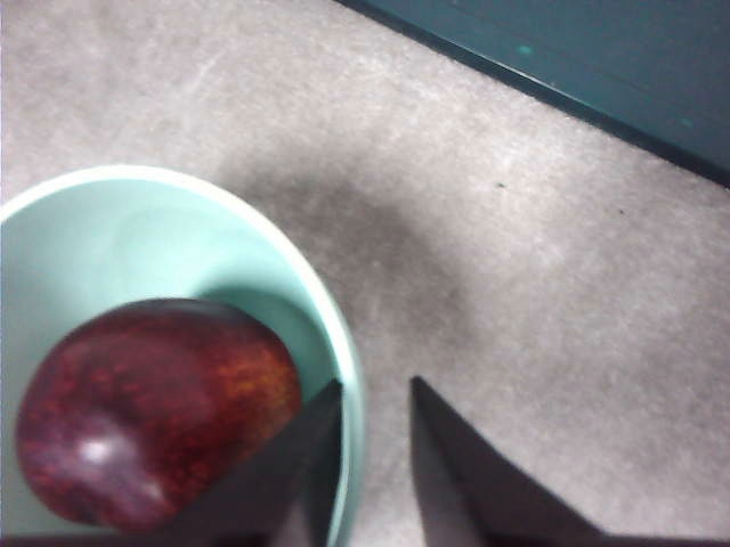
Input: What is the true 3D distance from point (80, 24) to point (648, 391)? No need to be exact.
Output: 23 centimeters
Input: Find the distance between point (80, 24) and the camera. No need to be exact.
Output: 19 centimeters
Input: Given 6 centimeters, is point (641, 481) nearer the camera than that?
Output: no
